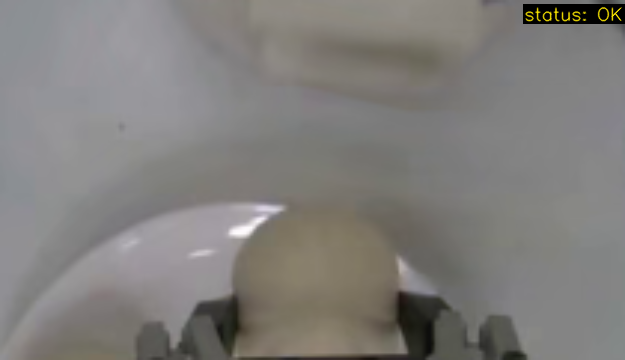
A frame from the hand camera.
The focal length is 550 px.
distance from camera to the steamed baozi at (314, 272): 23.0 cm.
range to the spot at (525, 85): 40.0 cm.
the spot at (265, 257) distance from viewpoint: 23.4 cm.
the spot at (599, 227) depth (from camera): 38.7 cm.
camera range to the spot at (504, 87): 39.8 cm.
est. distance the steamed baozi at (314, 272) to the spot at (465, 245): 18.0 cm.
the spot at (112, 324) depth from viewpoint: 33.4 cm.
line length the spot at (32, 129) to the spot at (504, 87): 32.9 cm.
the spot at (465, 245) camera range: 37.7 cm.
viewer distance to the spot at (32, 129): 36.3 cm.
